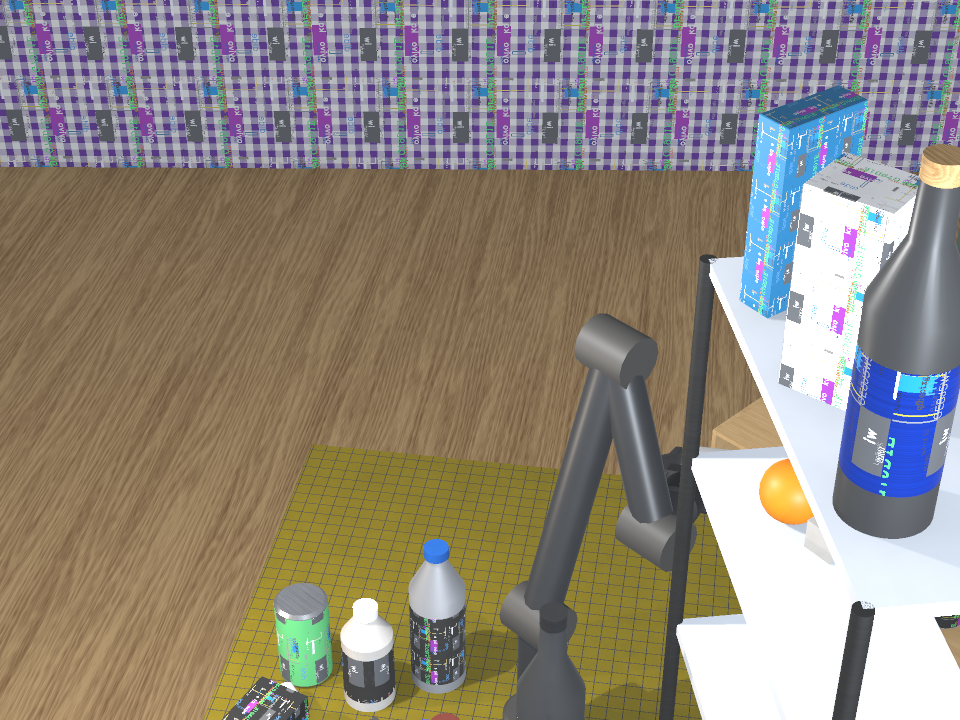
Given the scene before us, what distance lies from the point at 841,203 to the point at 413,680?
3.378ft

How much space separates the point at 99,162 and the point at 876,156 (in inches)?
90.70

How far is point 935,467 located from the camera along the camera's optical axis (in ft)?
3.976

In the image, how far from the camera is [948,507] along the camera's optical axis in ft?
4.166

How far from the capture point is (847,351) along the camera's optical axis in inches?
52.70

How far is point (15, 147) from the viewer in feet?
16.227

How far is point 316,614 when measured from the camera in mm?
2018

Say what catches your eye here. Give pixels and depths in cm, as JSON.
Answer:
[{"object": "bottle", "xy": [906, 368], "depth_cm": 115.3}]

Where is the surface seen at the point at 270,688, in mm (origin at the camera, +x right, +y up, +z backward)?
(-248, -390, -1979)

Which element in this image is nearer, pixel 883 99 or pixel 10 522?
pixel 10 522

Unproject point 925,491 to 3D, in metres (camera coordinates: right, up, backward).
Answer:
(0.326, -0.096, -1.220)

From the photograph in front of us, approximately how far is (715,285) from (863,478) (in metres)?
0.364

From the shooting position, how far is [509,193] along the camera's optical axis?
485.0cm

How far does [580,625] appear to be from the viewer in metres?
2.171

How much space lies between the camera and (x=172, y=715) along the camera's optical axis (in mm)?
3198

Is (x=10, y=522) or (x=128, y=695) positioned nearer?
(x=128, y=695)

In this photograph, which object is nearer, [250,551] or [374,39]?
[250,551]

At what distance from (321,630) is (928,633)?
0.814m
